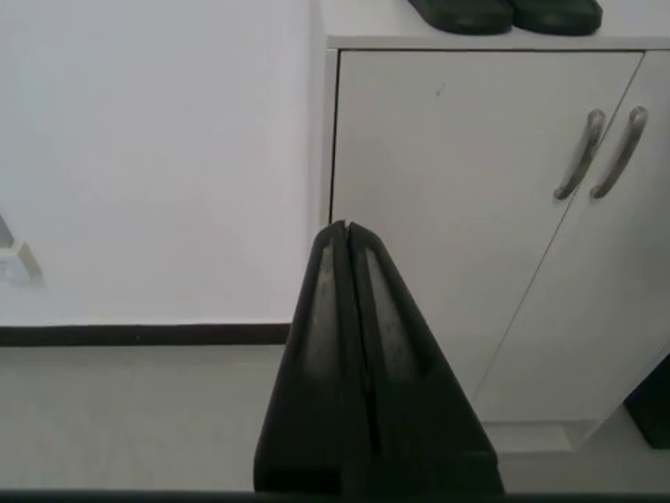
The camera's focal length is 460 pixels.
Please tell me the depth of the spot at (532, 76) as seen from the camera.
Roughly 34.5 cm from the viewpoint.

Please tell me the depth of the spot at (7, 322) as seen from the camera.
Roughly 81.7 cm from the viewpoint.

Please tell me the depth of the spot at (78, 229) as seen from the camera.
Roughly 69.8 cm from the viewpoint.

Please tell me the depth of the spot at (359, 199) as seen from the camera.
Roughly 39.9 cm from the viewpoint.

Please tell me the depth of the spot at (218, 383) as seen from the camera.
Roughly 85.2 cm from the viewpoint.

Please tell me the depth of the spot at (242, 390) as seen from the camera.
Roughly 84.8 cm from the viewpoint.

